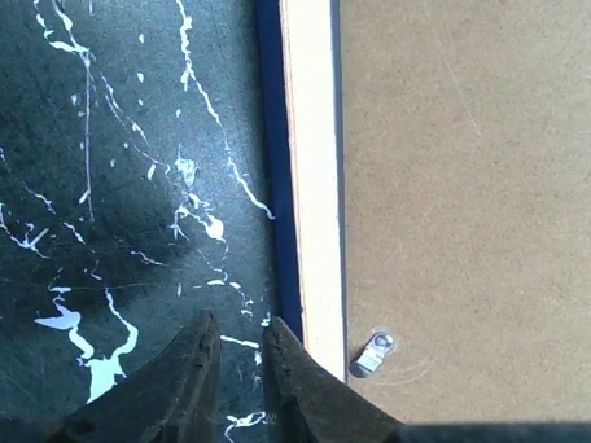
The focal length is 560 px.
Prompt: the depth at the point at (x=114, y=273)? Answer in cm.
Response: 17 centimeters

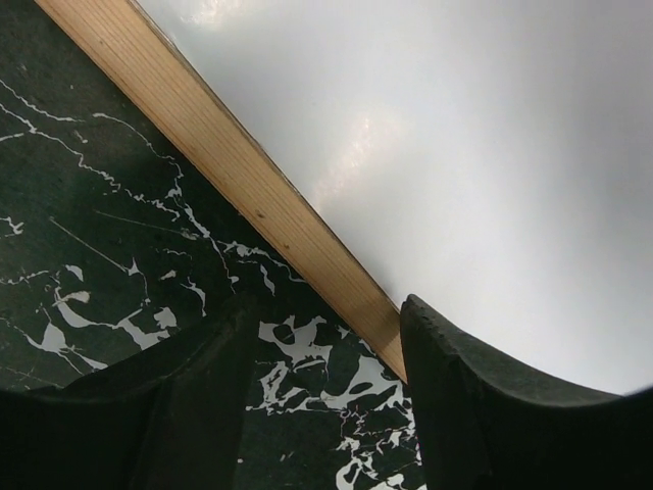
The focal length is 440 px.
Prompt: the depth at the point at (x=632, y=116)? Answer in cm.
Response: 17 centimeters

